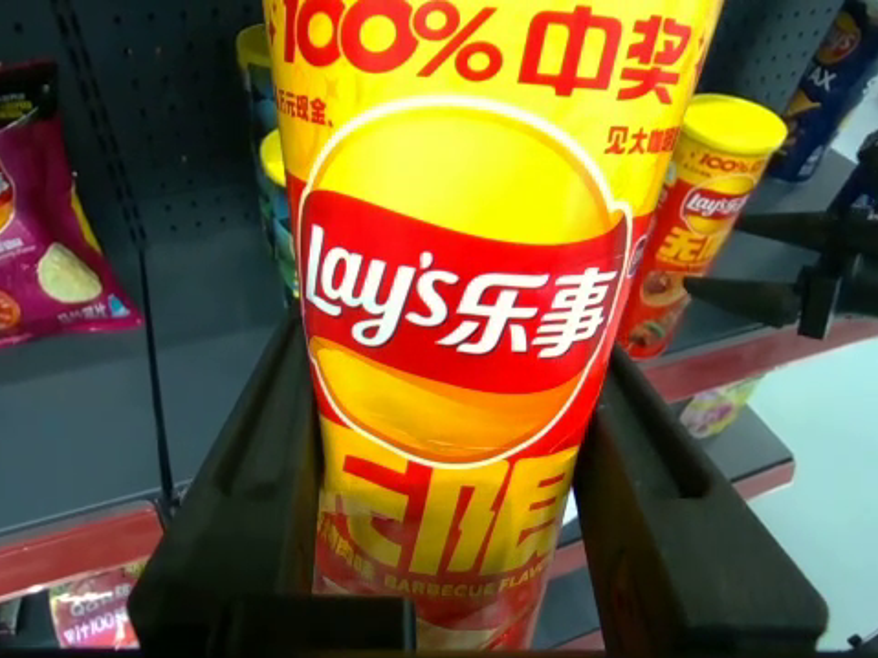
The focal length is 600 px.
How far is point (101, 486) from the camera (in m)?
0.402
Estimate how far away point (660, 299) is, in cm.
49.3
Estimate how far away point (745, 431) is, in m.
1.004
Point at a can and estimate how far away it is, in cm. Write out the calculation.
Location: (873, 35)
Edges: (811, 64), (861, 97)
Span in the image = √((861 - 811)² + (97 - 64)²) = 60 px
True span ≈ 6.3 cm
Distance = focal length · true span / span in the image = 600 · 6.3 / 60 = 63.0 cm
